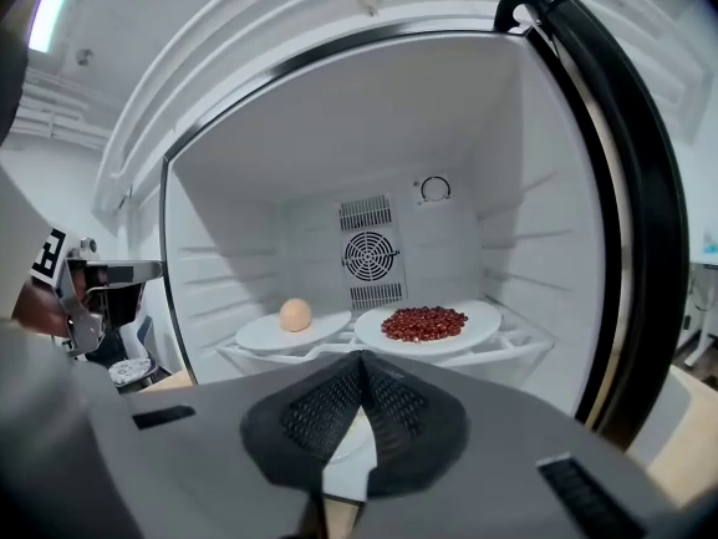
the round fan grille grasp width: 83mm.
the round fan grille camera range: 309mm.
